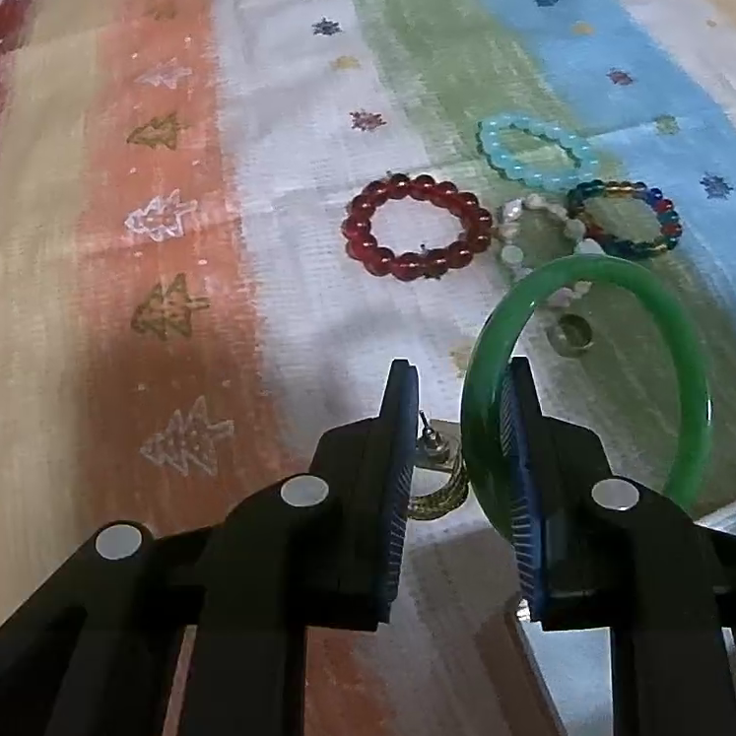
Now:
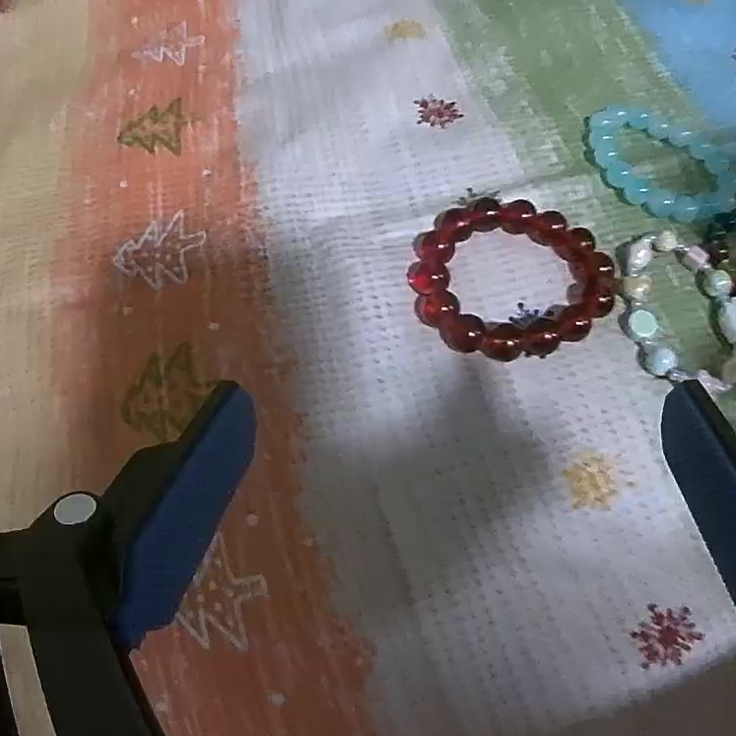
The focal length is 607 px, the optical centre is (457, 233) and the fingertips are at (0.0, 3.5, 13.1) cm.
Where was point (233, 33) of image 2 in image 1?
[214, 66]
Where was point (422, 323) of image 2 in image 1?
[351, 258]
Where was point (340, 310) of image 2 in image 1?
[293, 250]
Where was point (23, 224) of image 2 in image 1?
[51, 201]
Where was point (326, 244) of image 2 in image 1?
[284, 208]
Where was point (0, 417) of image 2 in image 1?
[33, 336]
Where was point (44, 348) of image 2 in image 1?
[71, 285]
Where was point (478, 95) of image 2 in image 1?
[398, 108]
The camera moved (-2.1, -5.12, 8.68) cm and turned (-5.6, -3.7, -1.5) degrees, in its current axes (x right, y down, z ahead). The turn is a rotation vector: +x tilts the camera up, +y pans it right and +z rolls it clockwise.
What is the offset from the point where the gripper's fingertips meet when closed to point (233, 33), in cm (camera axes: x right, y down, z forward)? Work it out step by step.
Match in image 1: (214, 66)
Lens distortion: too large to triangulate
Depth ≈ 30.3 cm
Right of the camera ≈ -12.3 cm
Down from the camera ≈ -10.9 cm
Offset = (right, down, depth) − fingertips = (-12.3, -10.9, 30.3) − (0.0, 3.5, 13.1) = (-12.3, -14.4, 17.2) cm
If I closed now, would that point be between the fingertips? no
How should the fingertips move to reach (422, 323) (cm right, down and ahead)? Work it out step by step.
Match in image 1: (351, 258)
Lens distortion: small
With the camera's turn undone = (351, 258) rotated by (5.6, 3.7, 1.5) degrees = (391, 196)
Disparity in y = 196 − 323 = -127 px
Pixels from centre = 196 − 233 = -37 px
Depth = (focal length × move down − pixels from centre × move ahead) / disparity = (607 × (-5.12) − (-37) × 8.68) / (-127) = (-3107.84 − (-321.16)) / (-127) = -2786.68 / (-127) = 21.9 cm
Right of the camera = (x − centre x) × depth / focal length = (422 − 457) × 21.9 / 607 = -1.3 cm
Down from the camera = (y − centre y) × depth / focal length = (323 − 233) × 21.9 / 607 = 3.2 cm
Offset = (right, down, depth) − fingertips = (-1.3, 3.2, 21.9) − (0.0, 3.5, 13.1) = (-1.3, -0.3, 8.8) cm
If I closed now, would that point be between the fingertips? no
